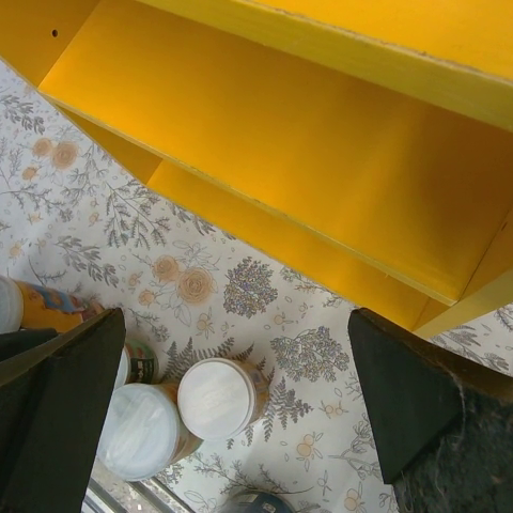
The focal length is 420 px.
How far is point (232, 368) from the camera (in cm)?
34.4
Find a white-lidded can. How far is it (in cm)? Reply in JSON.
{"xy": [221, 392], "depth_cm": 34.1}
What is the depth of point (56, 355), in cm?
9.8
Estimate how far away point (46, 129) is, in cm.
56.2
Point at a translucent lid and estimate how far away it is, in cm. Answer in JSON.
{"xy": [139, 438], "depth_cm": 33.6}
